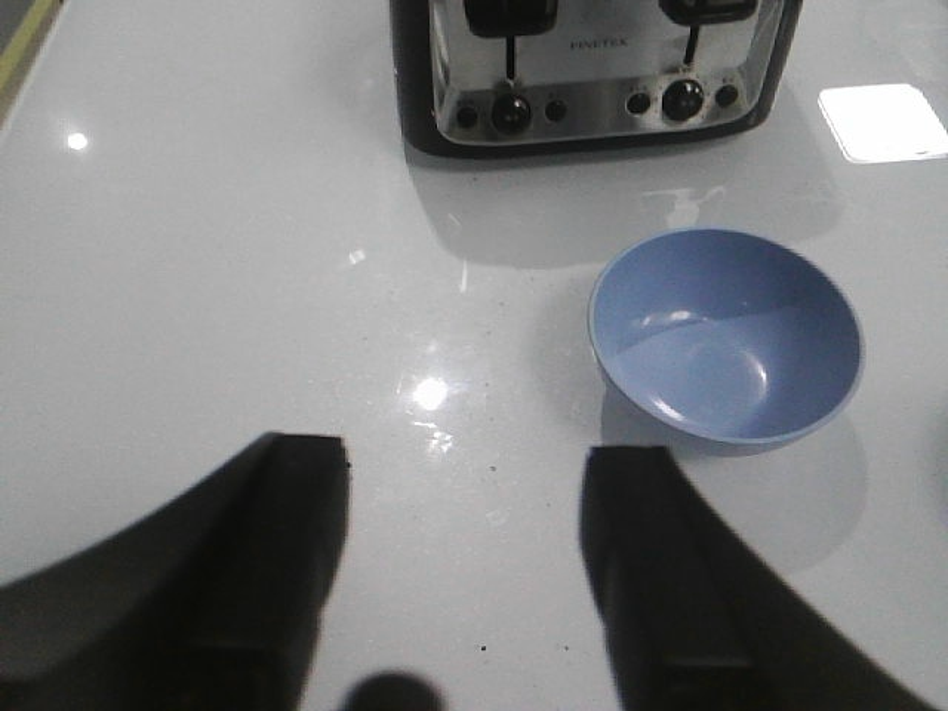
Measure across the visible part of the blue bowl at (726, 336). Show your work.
Real size ~ 13.3 cm
Opposite edges: (601, 274), (847, 397)
Size in pixels = sqrt((847 - 601)**2 + (397 - 274)**2) = 275 px
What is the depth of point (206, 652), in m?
0.077
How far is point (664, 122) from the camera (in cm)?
49.5
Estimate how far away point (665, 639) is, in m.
0.074
